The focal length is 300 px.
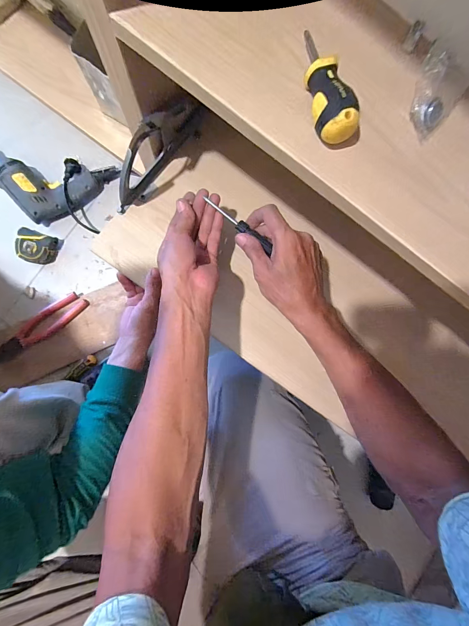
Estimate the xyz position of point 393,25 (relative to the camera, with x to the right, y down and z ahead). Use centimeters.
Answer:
(14.2, -25.6, 26.3)

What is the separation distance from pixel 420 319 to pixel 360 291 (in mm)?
121

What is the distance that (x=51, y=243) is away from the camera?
2.145 feet

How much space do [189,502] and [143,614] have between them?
0.286 feet

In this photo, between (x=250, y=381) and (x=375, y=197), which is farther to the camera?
(x=250, y=381)

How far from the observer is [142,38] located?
0.818 ft

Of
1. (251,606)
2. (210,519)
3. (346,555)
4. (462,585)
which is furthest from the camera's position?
(210,519)

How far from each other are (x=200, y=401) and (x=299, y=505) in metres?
0.269

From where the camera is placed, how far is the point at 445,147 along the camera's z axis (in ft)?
0.889

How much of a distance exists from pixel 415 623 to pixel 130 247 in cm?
53.6

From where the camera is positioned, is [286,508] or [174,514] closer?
[174,514]

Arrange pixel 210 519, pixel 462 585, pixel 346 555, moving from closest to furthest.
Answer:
pixel 462 585
pixel 346 555
pixel 210 519

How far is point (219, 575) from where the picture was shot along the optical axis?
412 mm

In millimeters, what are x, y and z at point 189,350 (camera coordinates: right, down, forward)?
(-51, 42, 331)

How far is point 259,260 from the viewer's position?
383 millimetres

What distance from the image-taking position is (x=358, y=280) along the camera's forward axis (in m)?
0.500

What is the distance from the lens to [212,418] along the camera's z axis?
1.765 feet

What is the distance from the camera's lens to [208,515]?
0.479m

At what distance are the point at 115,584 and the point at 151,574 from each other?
0.029m

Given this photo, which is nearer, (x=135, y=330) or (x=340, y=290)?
(x=135, y=330)

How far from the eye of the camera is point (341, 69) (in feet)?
0.835

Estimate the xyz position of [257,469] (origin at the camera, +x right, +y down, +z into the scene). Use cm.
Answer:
(3.7, 25.2, 47.8)

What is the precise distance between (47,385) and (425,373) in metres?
0.655
